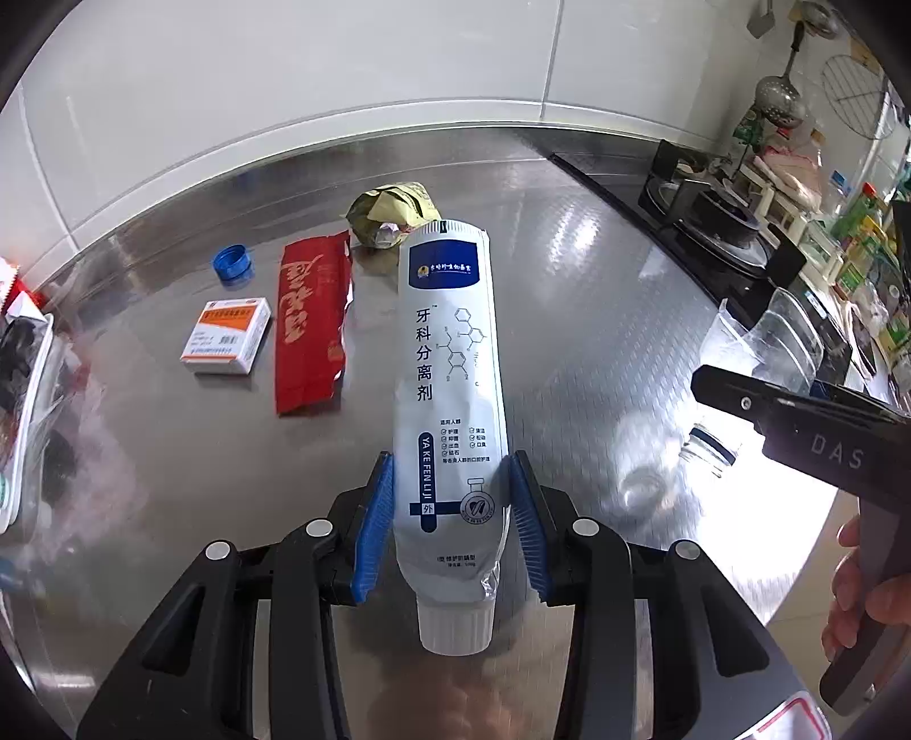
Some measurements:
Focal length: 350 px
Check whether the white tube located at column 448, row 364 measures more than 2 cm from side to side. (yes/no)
yes
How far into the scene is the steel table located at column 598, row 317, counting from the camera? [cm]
It's roughly 22.4 cm from the lens.
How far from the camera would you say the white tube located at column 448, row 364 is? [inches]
The depth is 4.5 in.
